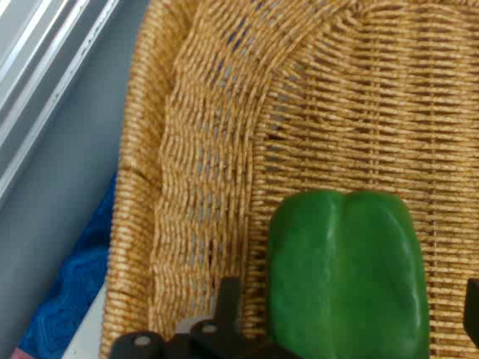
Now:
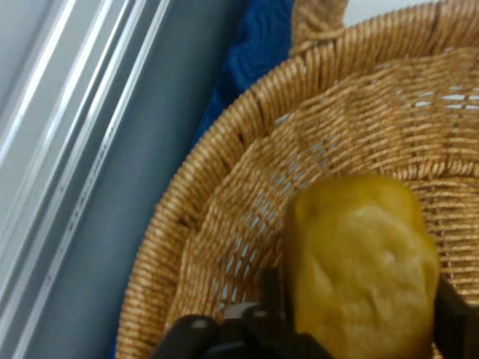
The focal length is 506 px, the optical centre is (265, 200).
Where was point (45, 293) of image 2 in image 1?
[52, 108]
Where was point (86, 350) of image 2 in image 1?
[79, 190]
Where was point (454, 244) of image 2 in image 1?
[439, 60]
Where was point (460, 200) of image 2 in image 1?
[452, 24]
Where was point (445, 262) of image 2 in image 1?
[428, 75]
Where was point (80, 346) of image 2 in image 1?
[75, 184]
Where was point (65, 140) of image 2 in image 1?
out of view
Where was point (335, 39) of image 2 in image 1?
out of view
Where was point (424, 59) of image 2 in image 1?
out of view
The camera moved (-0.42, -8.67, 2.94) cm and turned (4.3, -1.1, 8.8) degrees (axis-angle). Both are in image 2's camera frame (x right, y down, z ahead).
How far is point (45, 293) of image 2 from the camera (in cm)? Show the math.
In image 1: (52, 108)
Lens distortion: small
Corrected for the turn = (52, 108) rotated by (-4.3, 1.1, -8.8) degrees = (57, 179)
Disparity in y = 179 - 293 = -114 px
Pixels from centre = 179 - 200 = -21 px
Depth = (focal length · move down - pixels from centre · move ahead) / disparity = (506 · (-8.67) - (-21) · 2.94) / (-114) = (-4387.02 - (-61.74)) / (-114) = -4325.28 / (-114) = 37.9 cm
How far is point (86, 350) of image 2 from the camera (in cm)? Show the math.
In image 1: (79, 190)
Lens distortion: small
Corrected for the turn = (79, 190) rotated by (-4.3, 1.1, -8.8) degrees = (93, 256)
Disparity in y = 256 - 350 = -94 px
Pixels from centre = 256 - 200 = 56 px
Depth = (focal length · move down - pixels from centre · move ahead) / disparity = (506 · (-8.67) - 56 · 2.94) / (-94) = (-4387.02 - 164.64) / (-94) = -4551.66 / (-94) = 48.4 cm
